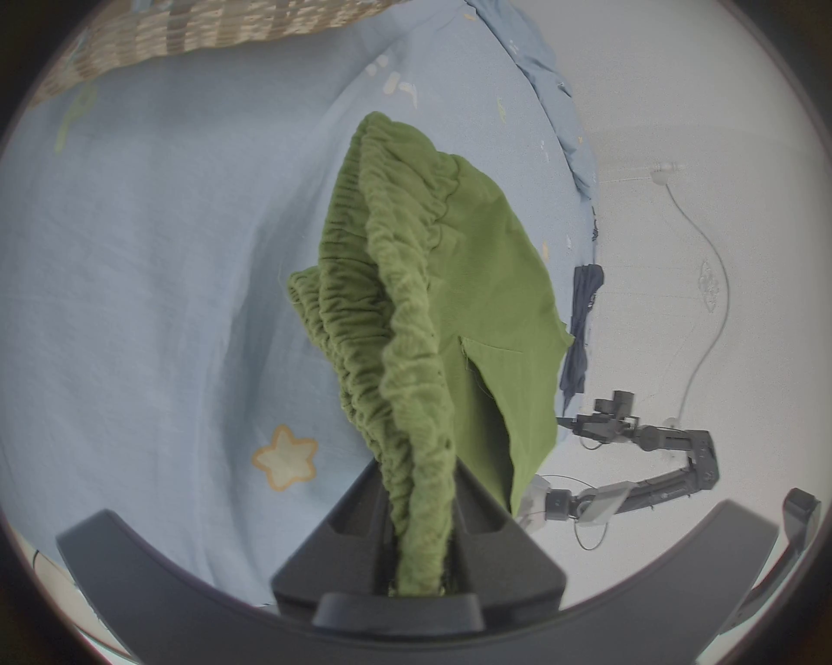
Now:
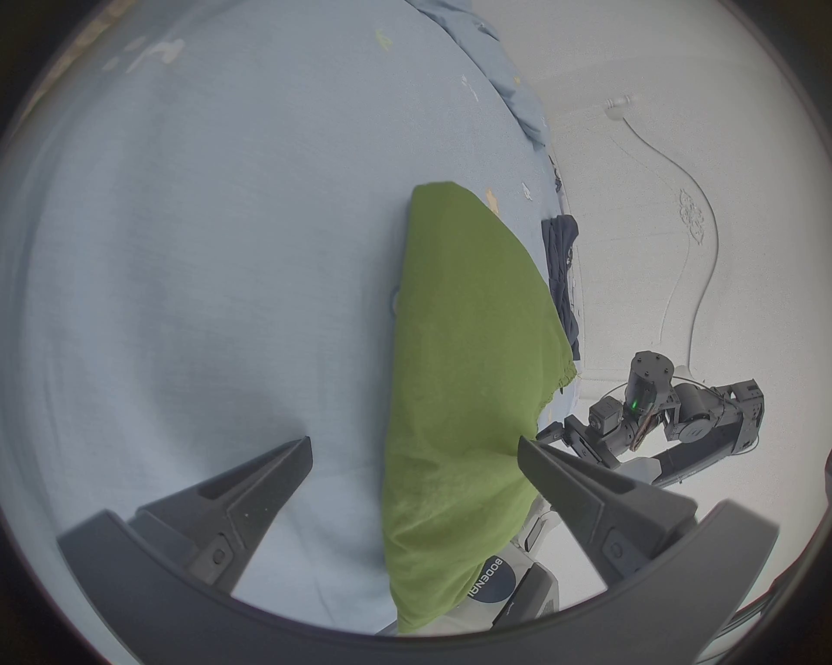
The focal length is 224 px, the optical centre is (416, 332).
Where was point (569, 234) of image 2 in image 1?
[596, 282]
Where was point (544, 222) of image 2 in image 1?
[576, 268]
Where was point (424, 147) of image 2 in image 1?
[517, 211]
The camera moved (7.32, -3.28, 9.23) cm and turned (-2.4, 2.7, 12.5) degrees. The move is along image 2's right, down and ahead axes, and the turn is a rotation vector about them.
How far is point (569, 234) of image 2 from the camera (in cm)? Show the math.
Match in image 1: (596, 282)
Lens distortion: too large to triangulate
Estimated depth ≈ 52.1 cm
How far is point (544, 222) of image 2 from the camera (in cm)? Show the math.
Match in image 1: (576, 268)
Lens distortion: too large to triangulate
Estimated depth ≈ 47.0 cm
